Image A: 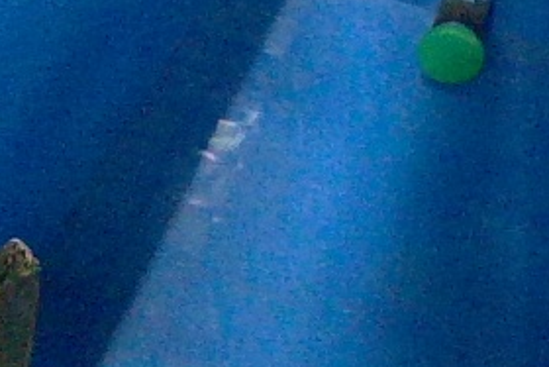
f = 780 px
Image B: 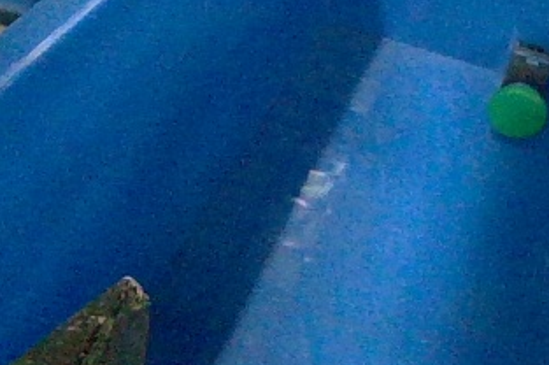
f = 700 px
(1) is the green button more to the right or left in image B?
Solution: Right
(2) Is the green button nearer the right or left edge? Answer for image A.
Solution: Right
